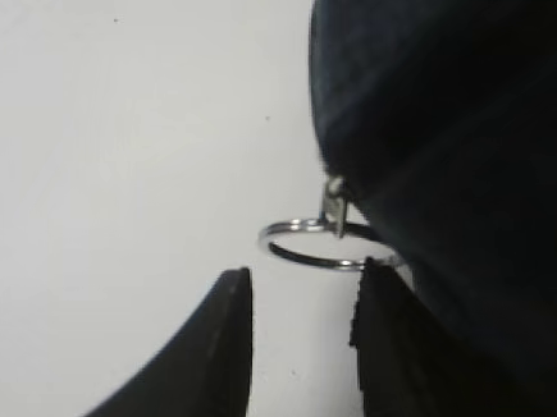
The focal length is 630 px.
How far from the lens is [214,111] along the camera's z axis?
22.4 cm

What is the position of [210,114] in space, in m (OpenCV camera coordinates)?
(-0.024, -0.034, 0.224)

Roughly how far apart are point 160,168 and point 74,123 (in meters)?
0.04

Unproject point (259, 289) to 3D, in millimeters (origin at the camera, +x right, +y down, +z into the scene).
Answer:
(-6, 25, 199)

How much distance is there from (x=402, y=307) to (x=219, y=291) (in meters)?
0.03

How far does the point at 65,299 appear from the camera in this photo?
0.21 meters

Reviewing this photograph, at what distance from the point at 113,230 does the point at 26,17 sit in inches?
4.03

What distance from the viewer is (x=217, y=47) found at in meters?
0.23

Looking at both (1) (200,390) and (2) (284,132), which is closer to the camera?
(1) (200,390)

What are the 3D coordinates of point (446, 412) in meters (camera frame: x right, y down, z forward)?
(0.019, 0.023, 0.073)

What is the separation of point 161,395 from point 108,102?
0.570 ft

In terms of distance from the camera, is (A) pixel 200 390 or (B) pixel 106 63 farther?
(B) pixel 106 63

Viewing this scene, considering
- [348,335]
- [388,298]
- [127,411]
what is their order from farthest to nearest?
[348,335], [388,298], [127,411]

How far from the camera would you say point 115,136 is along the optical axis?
228 mm

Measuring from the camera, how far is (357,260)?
0.20 m

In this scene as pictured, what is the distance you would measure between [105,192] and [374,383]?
14.1 cm

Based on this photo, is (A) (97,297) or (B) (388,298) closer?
(B) (388,298)

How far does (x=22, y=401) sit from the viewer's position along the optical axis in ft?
0.66

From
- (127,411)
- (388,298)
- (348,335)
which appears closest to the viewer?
(127,411)

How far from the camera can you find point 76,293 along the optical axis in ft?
0.69

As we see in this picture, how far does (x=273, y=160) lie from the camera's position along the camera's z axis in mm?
214

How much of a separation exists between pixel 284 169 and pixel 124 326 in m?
0.07

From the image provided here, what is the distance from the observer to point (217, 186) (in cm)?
21.4
